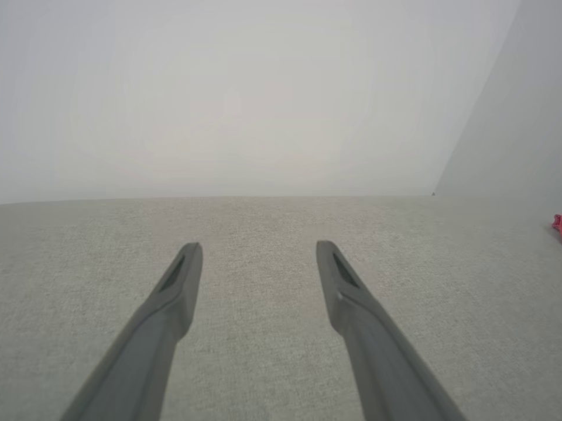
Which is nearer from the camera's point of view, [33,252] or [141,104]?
[33,252]

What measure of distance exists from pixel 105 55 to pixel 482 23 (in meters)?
0.699

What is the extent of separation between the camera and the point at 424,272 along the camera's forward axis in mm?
319

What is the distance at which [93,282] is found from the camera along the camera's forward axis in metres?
0.248

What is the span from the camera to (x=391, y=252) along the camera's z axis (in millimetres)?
339

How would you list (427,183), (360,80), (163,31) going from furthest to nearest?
(427,183), (360,80), (163,31)

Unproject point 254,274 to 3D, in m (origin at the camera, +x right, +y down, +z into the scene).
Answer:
(-0.026, 0.062, 0.281)

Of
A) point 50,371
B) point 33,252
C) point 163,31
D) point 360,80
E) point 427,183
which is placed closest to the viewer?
point 50,371

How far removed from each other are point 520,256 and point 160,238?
443 millimetres

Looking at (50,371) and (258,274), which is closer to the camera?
(50,371)

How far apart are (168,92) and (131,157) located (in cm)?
13.6

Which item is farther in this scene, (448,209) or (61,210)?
(448,209)

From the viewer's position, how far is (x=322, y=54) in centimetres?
50.7

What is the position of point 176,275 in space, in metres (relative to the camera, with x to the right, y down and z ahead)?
(-0.033, 0.020, 0.089)

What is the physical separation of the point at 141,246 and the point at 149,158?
26.5 cm

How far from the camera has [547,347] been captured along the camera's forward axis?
0.262m

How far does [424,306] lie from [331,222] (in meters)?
0.144

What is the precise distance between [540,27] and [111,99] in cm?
86.1

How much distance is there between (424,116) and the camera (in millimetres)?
658

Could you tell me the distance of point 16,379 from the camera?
0.175m

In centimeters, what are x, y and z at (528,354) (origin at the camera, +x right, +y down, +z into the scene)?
(21.3, 12.4, 25.3)

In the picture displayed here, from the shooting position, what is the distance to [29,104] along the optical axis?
0.403 metres

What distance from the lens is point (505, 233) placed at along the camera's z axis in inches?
16.61
